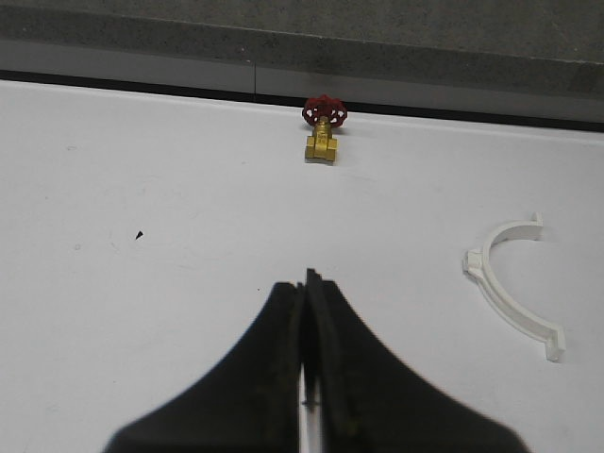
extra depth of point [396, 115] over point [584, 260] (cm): 14.3
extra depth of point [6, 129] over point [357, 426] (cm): 44.7
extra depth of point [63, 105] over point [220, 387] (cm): 47.3
